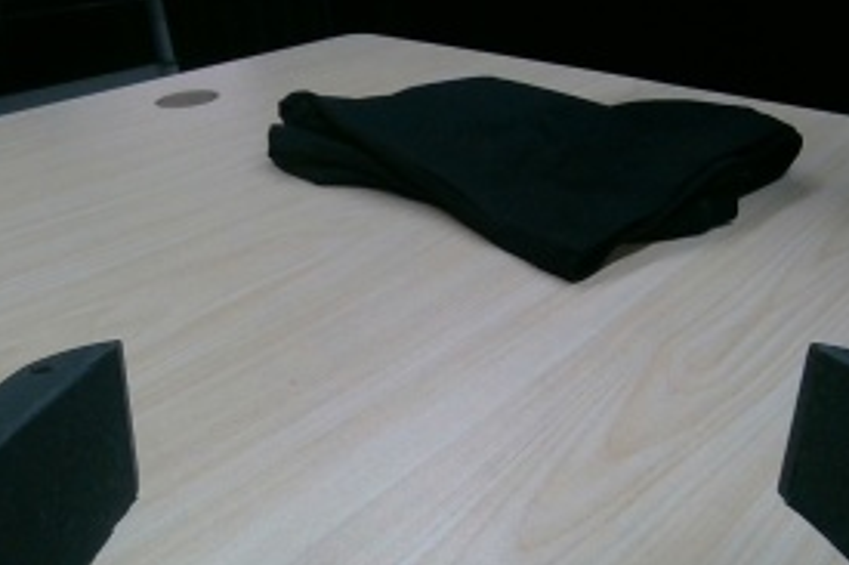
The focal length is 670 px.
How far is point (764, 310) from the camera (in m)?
0.251
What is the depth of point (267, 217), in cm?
34.0
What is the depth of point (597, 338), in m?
0.242
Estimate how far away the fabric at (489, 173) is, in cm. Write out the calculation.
True size ≈ 24.5 cm
Edges: (271, 149), (737, 202)
Apparent size = √((737 − 271)² + (202 − 149)²) = 469 px
Distance = focal length × true size ÷ apparent size = 670 × 24.5 ÷ 469 = 35.0 cm
